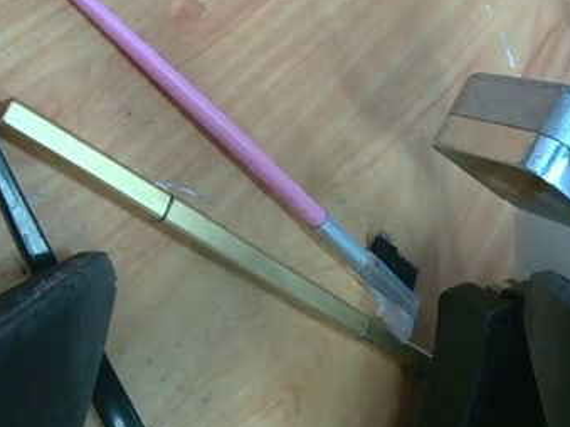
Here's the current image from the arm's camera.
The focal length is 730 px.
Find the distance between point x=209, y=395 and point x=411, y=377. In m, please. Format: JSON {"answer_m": 0.078}
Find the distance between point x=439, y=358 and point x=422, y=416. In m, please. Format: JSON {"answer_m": 0.017}
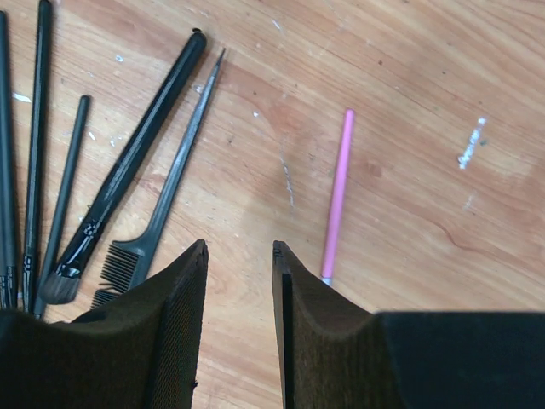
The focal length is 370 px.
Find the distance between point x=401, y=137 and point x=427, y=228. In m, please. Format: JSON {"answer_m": 0.050}
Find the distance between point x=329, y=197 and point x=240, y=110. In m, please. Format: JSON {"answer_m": 0.062}
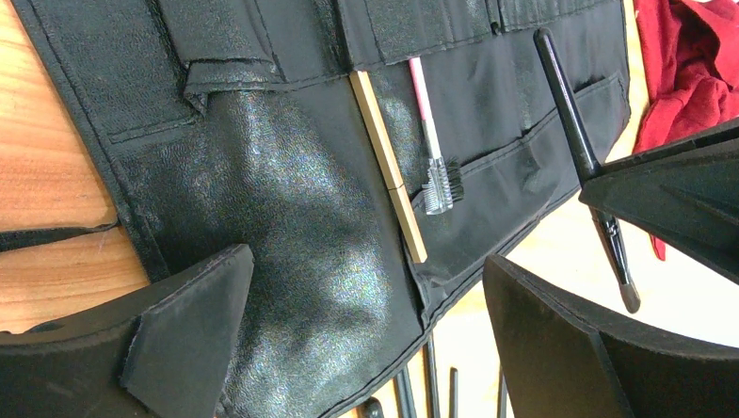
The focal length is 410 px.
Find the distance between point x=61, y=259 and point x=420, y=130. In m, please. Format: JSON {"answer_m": 0.158}
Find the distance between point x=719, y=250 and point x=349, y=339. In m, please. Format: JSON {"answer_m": 0.168}
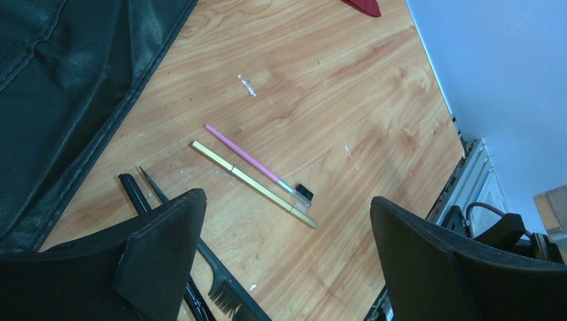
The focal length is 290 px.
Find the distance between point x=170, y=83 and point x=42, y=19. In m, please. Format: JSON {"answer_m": 0.085}
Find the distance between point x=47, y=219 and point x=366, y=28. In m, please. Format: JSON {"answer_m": 0.417}
